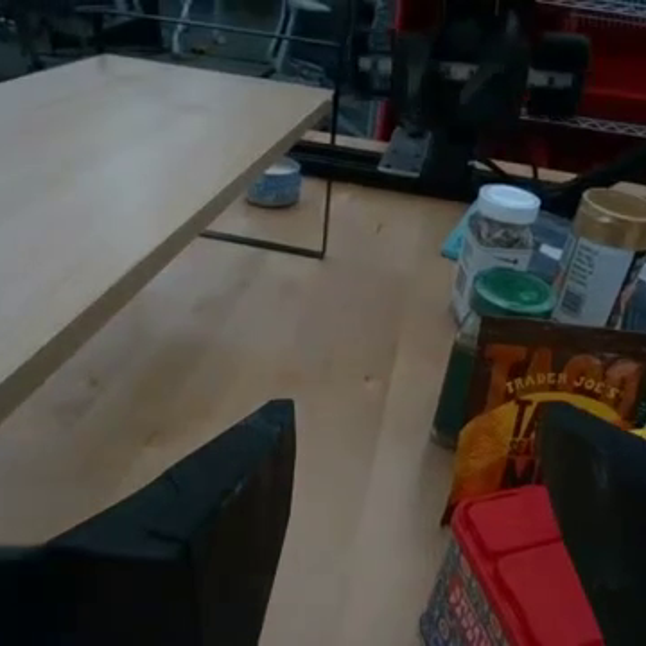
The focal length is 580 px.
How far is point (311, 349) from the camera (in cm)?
42.2
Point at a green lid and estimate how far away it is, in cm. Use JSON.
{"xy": [512, 293], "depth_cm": 30.1}
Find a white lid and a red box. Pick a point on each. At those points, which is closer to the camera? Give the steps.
White lid: at (508, 205), depth ≈ 40.5 cm
Red box: at (508, 600), depth ≈ 19.0 cm
Comparison: 19.0 < 40.5
Closer: red box
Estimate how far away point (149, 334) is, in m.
0.414
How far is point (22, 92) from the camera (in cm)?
36.5
